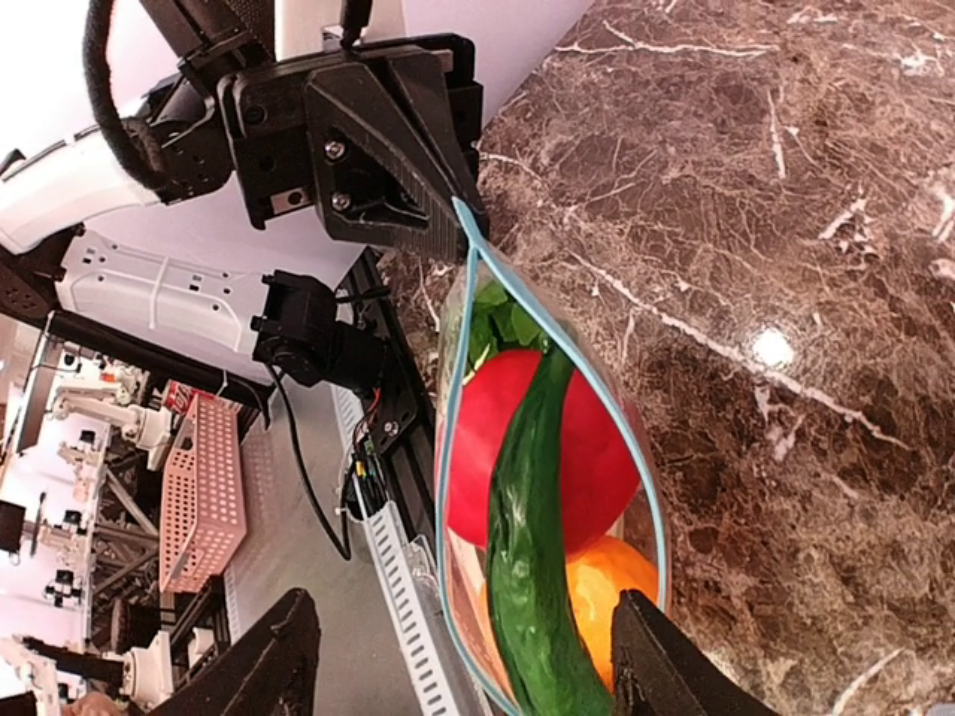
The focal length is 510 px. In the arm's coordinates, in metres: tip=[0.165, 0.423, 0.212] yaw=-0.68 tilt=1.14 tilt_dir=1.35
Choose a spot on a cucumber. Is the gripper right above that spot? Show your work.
Cucumber: at (555, 682)
Where the gripper would land: (734, 594)
Error right in the picture ≈ -0.013 m
Error up in the picture ≈ -0.021 m
Picture right, in the arm's axes = (cos(yaw), sin(yaw)) = (cos(-0.68), sin(-0.68)) = (0.778, -0.629)
Picture up, in the arm's axes = (-sin(yaw), cos(yaw)) = (0.629, 0.778)
Move = error right * picture right + error up * picture up = -0.013 * (0.778, -0.629) + (-0.021) * (0.629, 0.778) = (-0.023, -0.008) m
New position = tip + move = (0.165, 0.423) + (-0.023, -0.008) = (0.142, 0.415) m
Distance to move = sqrt((-0.023)^2 + (-0.008)^2) = 0.024 m
Lined up (within 0.02 m)? 0.024 >= 0.02, so no
